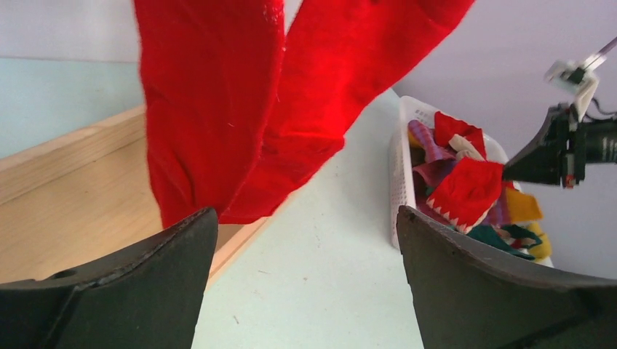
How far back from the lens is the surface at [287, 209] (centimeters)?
47.9 centimeters
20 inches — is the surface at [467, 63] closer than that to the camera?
no
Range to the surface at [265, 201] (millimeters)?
213 millimeters
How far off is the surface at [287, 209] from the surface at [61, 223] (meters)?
0.276 meters
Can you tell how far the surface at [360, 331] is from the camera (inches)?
15.9 inches
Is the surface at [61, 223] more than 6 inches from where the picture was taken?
yes
